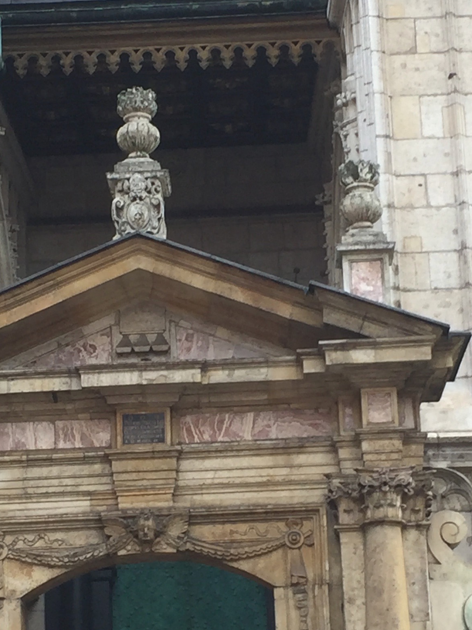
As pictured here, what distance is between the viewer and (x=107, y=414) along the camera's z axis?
47.3 feet

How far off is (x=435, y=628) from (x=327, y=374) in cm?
202

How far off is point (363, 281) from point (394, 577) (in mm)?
2385

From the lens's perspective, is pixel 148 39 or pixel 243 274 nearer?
pixel 243 274

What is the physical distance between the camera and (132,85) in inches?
896

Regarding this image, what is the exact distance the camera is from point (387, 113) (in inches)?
737

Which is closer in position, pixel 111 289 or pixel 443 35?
pixel 111 289

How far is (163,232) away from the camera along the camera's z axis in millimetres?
14879

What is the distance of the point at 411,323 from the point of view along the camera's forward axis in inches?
548

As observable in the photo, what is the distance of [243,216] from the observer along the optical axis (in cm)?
2421

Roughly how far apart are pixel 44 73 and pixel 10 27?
25.7 inches

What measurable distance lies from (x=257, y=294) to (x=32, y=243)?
33.8 feet

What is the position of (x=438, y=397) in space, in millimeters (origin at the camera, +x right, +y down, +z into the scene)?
(1567, 641, 14739)

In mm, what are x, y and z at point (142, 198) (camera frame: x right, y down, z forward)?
(-732, -912, 14982)

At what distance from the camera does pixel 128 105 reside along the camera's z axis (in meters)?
15.5

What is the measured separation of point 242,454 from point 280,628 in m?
1.33

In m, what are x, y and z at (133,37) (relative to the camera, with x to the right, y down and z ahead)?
(-1.17, -3.17, 21.89)

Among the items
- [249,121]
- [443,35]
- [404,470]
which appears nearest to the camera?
[404,470]

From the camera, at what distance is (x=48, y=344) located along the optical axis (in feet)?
47.9

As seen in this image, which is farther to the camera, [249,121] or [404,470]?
[249,121]

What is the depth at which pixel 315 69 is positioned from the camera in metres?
22.6

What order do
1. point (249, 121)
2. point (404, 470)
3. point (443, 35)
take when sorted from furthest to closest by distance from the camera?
point (249, 121)
point (443, 35)
point (404, 470)

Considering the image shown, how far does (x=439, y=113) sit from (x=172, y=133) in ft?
19.8
